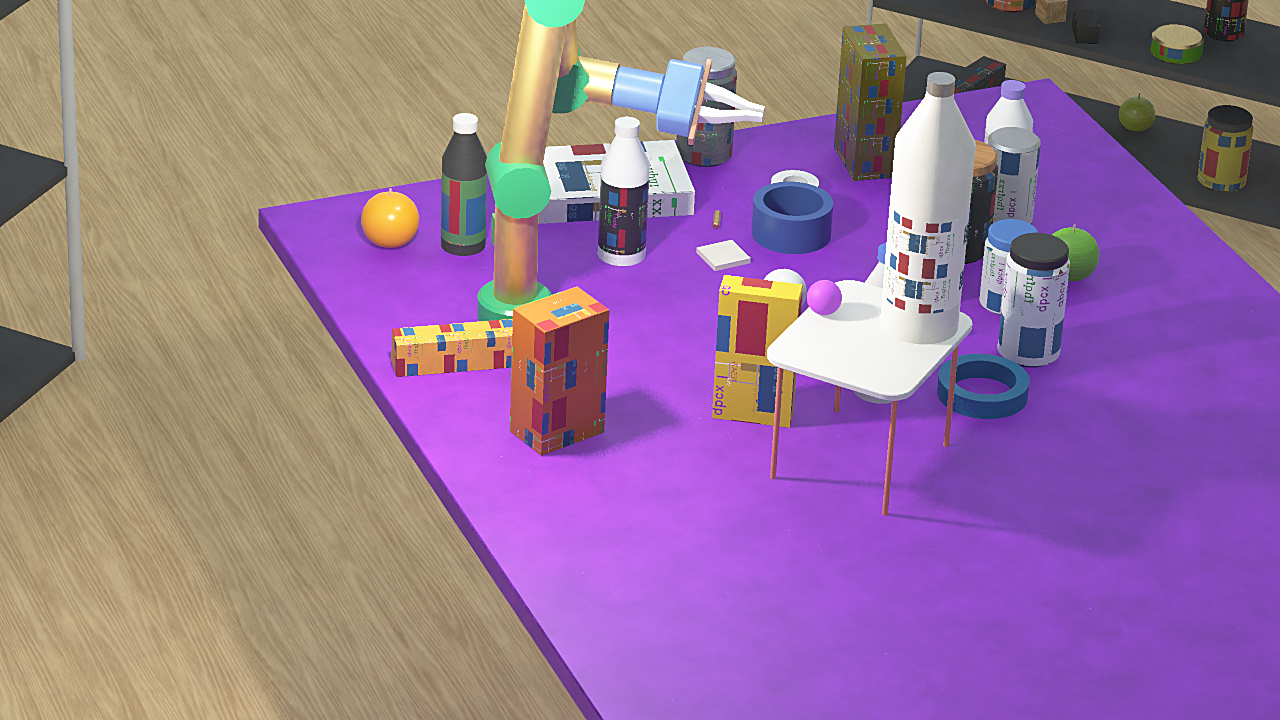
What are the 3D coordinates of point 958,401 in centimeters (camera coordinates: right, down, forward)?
(37.1, 4.8, 453.7)

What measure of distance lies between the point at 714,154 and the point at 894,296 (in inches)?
28.83

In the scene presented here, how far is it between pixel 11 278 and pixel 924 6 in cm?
159.0

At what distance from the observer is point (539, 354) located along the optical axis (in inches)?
171.98

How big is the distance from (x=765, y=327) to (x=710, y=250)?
0.409 meters

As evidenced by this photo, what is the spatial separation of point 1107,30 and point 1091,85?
34.9cm

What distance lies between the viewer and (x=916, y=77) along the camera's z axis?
6.787 meters

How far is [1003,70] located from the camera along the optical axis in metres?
6.765

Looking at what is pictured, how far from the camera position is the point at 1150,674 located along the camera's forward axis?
13.509ft

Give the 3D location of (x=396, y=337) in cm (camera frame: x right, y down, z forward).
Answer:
(-28.4, -2.6, 455.3)

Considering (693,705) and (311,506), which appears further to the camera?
(311,506)

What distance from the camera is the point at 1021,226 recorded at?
15.471 ft

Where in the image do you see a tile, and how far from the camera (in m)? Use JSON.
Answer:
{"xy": [723, 255], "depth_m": 4.823}

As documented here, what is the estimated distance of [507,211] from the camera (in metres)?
4.565

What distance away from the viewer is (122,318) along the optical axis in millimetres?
6022

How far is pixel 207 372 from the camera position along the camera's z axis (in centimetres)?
589.8

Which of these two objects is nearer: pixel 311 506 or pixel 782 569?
pixel 782 569

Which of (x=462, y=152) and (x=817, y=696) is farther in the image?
(x=462, y=152)

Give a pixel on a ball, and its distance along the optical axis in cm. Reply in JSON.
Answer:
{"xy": [824, 297], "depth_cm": 437.0}
